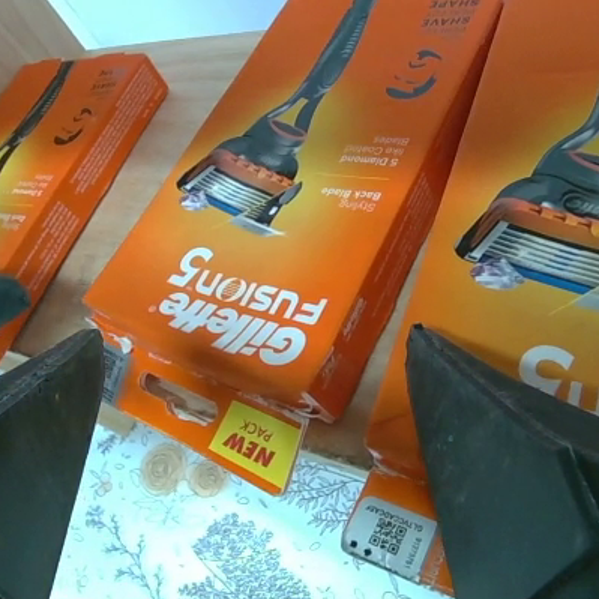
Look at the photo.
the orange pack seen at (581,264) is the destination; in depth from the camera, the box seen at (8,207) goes closer
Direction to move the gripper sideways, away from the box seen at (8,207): right.
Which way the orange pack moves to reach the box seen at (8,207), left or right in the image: left.
